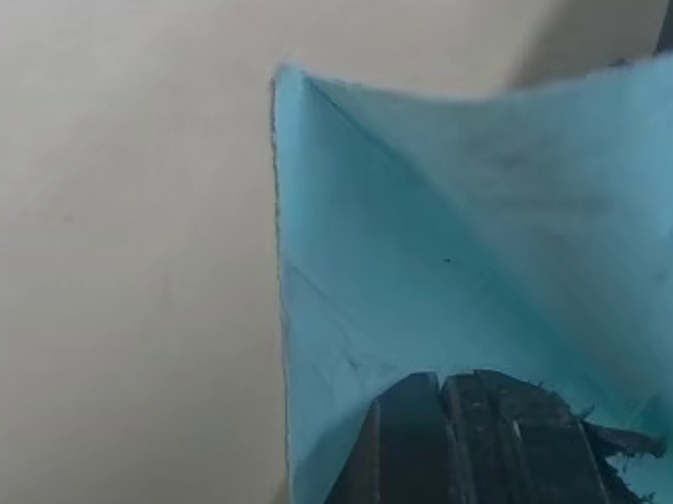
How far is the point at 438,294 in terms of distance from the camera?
94mm

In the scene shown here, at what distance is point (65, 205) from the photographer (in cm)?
11.5

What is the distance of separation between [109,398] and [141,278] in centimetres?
1.7

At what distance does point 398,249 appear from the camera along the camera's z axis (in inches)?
3.76

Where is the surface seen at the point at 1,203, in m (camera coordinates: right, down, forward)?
(-0.047, -0.006, 0.115)

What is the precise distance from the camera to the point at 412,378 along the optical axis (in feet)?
0.258

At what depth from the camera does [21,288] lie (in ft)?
0.358

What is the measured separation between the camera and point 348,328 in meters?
0.094

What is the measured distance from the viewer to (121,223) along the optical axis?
11.3cm

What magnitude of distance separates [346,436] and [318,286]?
1.9 cm

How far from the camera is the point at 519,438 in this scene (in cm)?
6.9

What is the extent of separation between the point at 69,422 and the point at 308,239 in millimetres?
38

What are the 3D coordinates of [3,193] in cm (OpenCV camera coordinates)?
(-4.7, -0.8, 11.5)

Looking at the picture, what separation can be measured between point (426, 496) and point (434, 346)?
32mm

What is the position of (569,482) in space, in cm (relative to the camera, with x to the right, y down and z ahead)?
(2.0, 1.9, 6.4)

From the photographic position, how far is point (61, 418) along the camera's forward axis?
0.330ft
